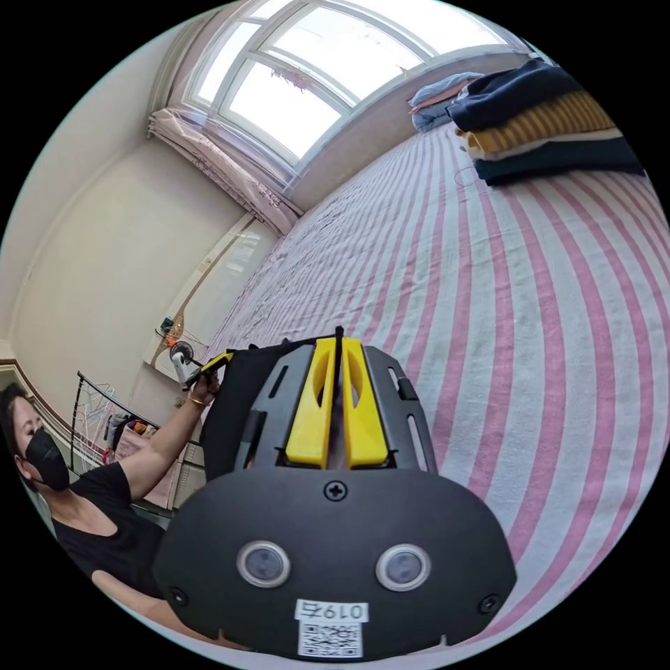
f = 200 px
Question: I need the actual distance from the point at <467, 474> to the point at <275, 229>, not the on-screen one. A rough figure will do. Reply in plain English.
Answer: Just about 105in.

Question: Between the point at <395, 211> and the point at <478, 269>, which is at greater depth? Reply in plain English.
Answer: It would be the point at <395, 211>.

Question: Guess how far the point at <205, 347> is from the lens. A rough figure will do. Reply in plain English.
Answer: Its depth is about 67in.

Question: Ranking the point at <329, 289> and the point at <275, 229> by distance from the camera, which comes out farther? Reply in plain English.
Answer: the point at <275, 229>

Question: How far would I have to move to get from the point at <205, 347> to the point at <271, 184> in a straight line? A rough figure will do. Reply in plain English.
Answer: roughly 78in

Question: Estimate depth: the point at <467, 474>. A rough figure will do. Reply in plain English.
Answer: That's 4in.

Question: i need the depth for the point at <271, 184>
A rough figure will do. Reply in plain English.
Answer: Maybe 71in.

